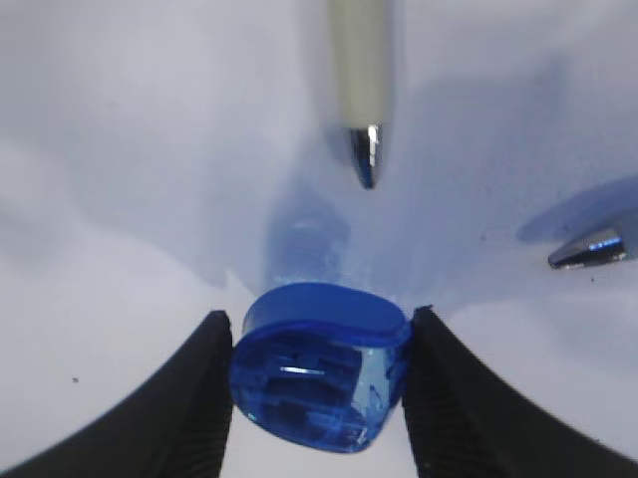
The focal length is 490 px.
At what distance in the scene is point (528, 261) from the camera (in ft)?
0.436

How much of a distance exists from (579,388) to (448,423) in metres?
0.094

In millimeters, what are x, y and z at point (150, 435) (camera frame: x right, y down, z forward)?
(-24, 30, 69)

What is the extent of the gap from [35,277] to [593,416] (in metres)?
0.178

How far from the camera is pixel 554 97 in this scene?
0.112 meters

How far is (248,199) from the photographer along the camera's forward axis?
12.9 centimetres

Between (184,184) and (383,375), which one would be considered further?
(184,184)

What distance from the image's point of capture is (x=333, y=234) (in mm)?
133

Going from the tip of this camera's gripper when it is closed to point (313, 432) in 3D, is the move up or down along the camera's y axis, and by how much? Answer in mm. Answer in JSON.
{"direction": "down", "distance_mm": 23}

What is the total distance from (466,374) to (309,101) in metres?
0.069

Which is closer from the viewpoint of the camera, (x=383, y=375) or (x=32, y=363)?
(x=383, y=375)

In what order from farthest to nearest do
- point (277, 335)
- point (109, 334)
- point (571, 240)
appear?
point (109, 334)
point (571, 240)
point (277, 335)

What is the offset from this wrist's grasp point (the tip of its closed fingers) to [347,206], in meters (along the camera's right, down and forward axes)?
(0.008, -0.029, 0.007)

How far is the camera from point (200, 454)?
0.278 ft

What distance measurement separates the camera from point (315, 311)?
4.35 inches

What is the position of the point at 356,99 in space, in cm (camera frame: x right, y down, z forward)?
(0.8, -2.6, 10.6)

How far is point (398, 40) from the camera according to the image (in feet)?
0.356

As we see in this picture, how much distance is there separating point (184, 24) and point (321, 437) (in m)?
0.099

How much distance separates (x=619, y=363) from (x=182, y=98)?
145mm

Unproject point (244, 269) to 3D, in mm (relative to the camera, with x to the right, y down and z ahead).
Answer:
(-22, 14, 139)

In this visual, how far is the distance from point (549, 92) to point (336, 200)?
0.183 ft

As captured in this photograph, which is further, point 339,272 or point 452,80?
point 339,272

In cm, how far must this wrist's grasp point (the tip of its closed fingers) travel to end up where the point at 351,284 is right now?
2.2

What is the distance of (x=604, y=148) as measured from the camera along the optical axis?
0.117 meters

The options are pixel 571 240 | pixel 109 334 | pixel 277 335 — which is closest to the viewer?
pixel 277 335

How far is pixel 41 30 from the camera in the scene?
112mm

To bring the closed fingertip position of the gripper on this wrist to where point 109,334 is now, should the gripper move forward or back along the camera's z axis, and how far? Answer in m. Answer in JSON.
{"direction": "forward", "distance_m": 0.033}
